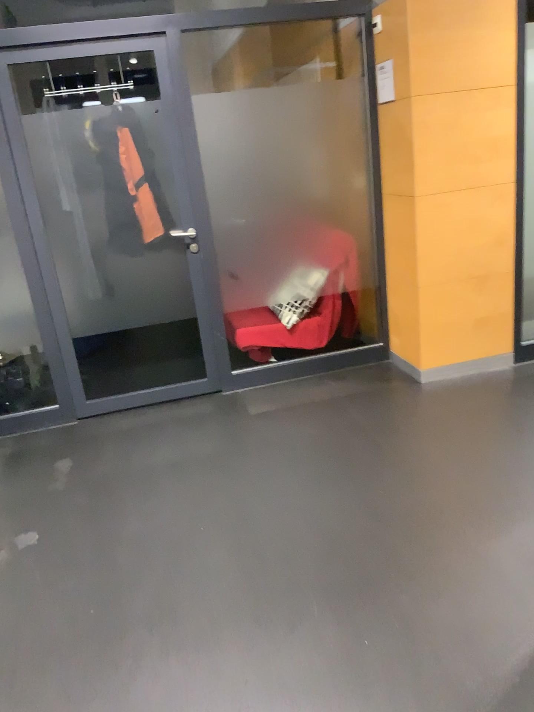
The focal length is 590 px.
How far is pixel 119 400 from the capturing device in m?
3.67

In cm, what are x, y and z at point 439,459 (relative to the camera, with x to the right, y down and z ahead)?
(79, 50, 269)

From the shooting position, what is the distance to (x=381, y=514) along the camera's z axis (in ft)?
7.70

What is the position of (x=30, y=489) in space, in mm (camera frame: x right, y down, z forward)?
(-1139, 685, 2879)

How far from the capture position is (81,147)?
324 cm

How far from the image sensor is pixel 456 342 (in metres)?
3.52

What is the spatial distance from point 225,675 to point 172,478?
1211 millimetres

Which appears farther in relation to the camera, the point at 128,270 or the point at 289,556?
the point at 128,270

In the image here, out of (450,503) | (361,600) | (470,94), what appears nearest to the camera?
(361,600)

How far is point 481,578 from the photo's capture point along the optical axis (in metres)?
1.95

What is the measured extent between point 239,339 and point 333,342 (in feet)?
2.24

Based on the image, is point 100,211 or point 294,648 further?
point 100,211

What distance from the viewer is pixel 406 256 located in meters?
3.43

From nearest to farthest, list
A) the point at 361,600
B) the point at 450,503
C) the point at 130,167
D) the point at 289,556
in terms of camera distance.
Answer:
the point at 361,600
the point at 289,556
the point at 450,503
the point at 130,167

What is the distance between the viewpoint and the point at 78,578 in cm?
218

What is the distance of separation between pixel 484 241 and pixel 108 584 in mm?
2618

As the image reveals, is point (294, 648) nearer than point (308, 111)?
Yes

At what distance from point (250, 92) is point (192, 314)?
133cm

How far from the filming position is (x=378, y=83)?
3361 mm

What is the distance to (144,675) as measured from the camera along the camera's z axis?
1.73 metres

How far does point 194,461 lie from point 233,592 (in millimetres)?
998

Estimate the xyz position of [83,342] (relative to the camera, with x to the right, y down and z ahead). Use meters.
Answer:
(-1.13, -0.04, 3.67)

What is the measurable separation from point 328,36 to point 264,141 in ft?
3.87
